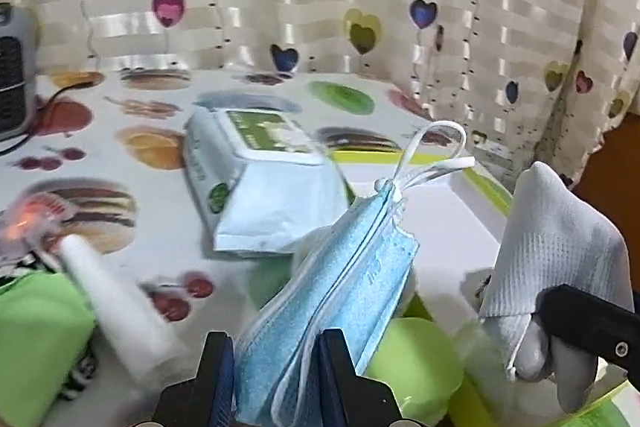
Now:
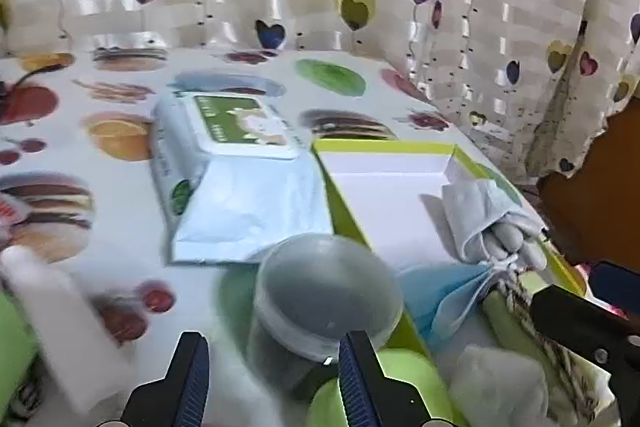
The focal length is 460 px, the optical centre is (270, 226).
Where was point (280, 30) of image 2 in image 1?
[293, 54]
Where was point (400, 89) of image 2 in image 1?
[406, 108]
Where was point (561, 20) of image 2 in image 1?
[557, 41]
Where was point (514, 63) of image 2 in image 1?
[513, 83]
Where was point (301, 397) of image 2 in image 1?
hidden
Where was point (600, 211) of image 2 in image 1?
hidden
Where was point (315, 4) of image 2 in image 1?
[326, 30]
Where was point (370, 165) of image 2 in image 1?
[383, 173]
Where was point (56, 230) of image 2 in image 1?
[102, 227]
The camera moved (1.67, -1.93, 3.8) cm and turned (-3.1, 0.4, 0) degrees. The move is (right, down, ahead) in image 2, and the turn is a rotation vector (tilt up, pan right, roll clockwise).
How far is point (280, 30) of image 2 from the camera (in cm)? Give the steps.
Same point in image 1: (293, 54)
Lens distortion: too large to triangulate
Depth ≈ 60.8 cm
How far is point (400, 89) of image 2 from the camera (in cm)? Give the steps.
Same point in image 1: (406, 108)
Lens distortion: too large to triangulate
Depth ≈ 55.6 cm
